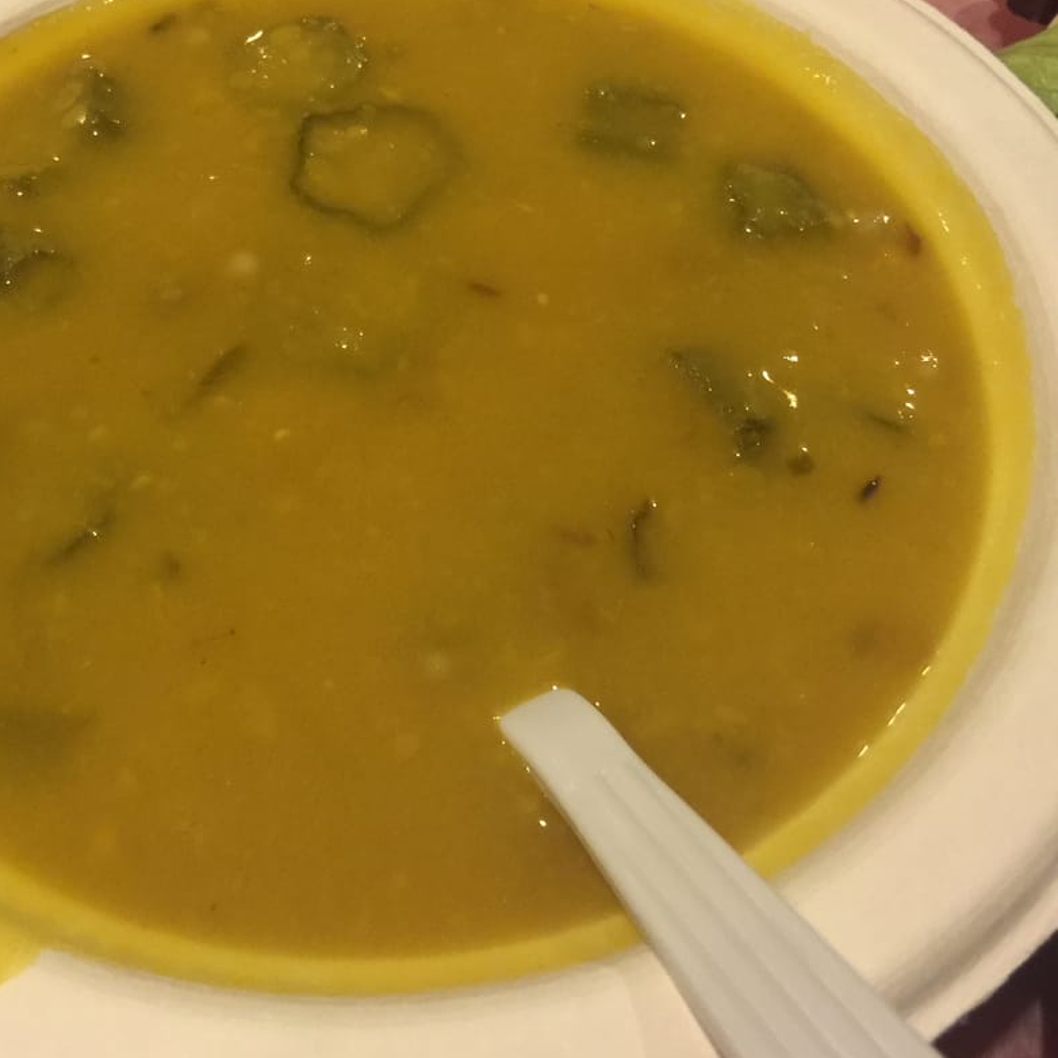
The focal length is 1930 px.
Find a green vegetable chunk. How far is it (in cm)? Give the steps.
Pixel: (371, 163)
Edge pixels: (295, 169), (453, 156)
Size in the image = sqrt((453 - 295)^2 + (169 - 156)^2) = 159 px
Physical size ≈ 1.7 cm
Distance = focal length * physical size / size in the image = 1930 * 1.7 / 159 = 20.6 cm
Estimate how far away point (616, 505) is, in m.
0.181
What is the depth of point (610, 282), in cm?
19.6
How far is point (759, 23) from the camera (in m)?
0.217
